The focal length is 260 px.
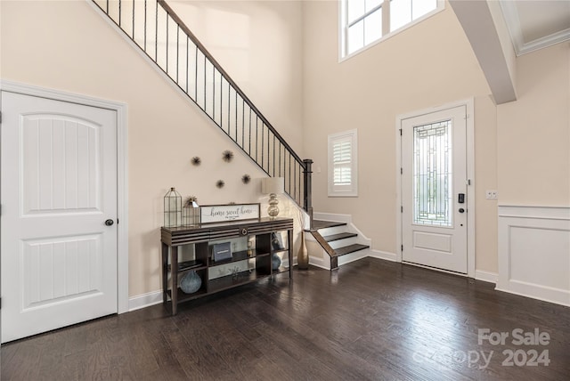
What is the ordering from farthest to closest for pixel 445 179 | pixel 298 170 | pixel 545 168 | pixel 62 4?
pixel 298 170, pixel 445 179, pixel 545 168, pixel 62 4

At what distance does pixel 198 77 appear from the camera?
4668 mm

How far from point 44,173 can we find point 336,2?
230 inches

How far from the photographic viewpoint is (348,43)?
17.5 feet

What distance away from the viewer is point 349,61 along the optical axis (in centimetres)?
520

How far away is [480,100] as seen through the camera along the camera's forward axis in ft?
11.5

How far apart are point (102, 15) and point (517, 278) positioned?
17.4ft

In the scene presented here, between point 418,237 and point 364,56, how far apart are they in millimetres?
3400

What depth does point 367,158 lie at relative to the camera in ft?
16.0

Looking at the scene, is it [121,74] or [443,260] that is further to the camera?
[443,260]

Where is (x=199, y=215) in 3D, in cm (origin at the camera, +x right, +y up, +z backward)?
(-101, -30, -308)

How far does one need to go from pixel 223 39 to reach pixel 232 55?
31cm

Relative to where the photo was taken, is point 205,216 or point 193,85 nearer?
point 205,216

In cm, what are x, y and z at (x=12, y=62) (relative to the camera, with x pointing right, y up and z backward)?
(-226, 106, -216)

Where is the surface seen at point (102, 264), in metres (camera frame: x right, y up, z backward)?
(-1.80, -0.73, -2.58)

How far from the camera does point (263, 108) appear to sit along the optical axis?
18.1 feet

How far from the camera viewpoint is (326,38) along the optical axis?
5.66 meters

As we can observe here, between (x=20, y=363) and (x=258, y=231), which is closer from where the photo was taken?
(x=20, y=363)

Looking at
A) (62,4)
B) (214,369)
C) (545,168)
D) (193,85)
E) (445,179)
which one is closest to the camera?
(214,369)

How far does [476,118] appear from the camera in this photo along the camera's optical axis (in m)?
3.55

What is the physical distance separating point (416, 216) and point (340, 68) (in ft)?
10.8

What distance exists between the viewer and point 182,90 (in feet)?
9.98

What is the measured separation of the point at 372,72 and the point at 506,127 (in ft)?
7.82
